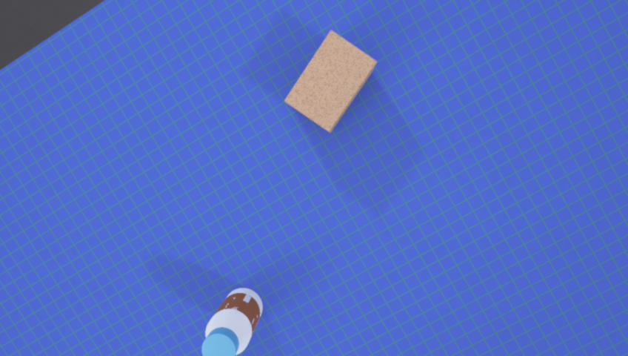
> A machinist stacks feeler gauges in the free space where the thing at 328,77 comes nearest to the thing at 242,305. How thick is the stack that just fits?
Approximately 19.0 cm
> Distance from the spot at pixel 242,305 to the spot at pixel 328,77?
Approximately 23.4 cm
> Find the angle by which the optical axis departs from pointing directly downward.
Approximately 6°
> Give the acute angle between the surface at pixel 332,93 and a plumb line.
Approximately 90°
